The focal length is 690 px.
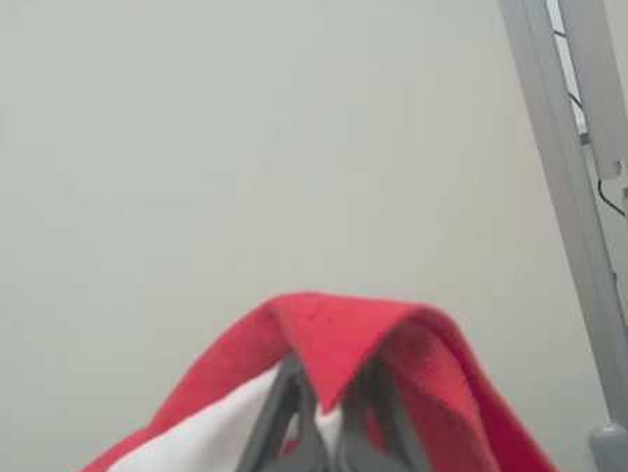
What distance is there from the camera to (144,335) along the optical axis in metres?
0.829

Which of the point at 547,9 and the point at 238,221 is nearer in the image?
the point at 547,9

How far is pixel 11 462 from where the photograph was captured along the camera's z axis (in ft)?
3.370

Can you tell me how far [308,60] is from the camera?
63.4 centimetres

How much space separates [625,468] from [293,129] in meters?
0.462

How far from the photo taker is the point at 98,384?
35.13 inches

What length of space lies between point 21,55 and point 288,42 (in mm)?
298

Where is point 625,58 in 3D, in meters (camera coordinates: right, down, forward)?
(0.248, -0.141, 0.549)

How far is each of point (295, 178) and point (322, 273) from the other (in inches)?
4.04

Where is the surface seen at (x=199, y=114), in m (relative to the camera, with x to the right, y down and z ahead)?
(-0.113, -0.119, 0.690)

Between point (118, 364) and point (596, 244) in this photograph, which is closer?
point (596, 244)

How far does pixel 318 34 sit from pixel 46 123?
326mm

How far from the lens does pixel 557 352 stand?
65.8 cm

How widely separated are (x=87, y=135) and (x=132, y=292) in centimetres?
18.8

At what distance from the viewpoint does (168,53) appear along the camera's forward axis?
0.675m

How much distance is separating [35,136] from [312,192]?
1.059 feet

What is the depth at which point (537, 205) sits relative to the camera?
613 mm

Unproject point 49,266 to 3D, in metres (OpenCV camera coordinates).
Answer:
(-0.319, 0.038, 0.839)

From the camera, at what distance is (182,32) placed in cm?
66.2

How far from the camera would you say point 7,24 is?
718 millimetres

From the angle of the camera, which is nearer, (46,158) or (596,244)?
(596,244)
